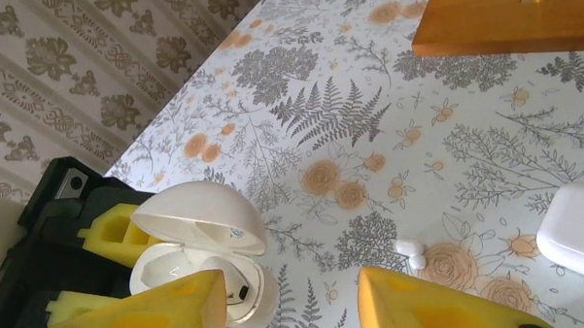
Q: From the fingertips, how far forward (along the gripper axis) is the white earbud at (236, 283) in cm? Return JSON.
A: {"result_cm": 1.2}
Q: I need to line up with the white earbud at (236, 283). How far sideways in cm? Return JSON. Use signs: + is right.
A: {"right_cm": -1.6}
